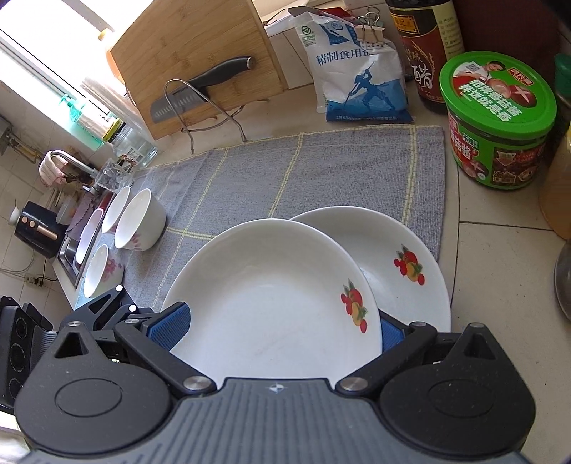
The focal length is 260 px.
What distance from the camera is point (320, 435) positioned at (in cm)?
4.1

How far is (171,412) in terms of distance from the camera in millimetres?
45

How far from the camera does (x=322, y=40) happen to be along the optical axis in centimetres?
25.1

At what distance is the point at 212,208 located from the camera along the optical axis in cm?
36.7

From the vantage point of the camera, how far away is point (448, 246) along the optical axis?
0.178 m

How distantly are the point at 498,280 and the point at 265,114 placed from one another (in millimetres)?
405

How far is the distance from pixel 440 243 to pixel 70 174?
1.574 metres

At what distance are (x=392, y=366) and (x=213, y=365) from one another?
0.141m

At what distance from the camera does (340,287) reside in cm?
13.9

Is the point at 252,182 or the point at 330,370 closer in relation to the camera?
the point at 330,370

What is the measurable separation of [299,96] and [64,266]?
1088 millimetres

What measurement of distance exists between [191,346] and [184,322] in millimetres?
55

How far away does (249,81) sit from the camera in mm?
319

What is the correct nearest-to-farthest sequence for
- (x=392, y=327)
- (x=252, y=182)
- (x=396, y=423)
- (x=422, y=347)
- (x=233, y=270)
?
(x=396, y=423)
(x=422, y=347)
(x=392, y=327)
(x=233, y=270)
(x=252, y=182)

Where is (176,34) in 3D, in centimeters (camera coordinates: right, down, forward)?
(-16.0, -33.4, 30.3)

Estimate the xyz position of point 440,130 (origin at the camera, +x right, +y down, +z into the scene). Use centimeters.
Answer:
(16.8, -11.7, 21.6)

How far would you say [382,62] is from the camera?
0.222 metres

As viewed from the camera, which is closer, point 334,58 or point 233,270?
point 233,270

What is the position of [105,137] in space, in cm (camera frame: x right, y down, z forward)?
(-45.4, -28.2, 55.6)

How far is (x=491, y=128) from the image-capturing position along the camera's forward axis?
12.0 cm

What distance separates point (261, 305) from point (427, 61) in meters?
0.263

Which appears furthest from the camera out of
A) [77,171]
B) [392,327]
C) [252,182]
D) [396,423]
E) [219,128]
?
[77,171]

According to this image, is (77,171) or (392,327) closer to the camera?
(392,327)
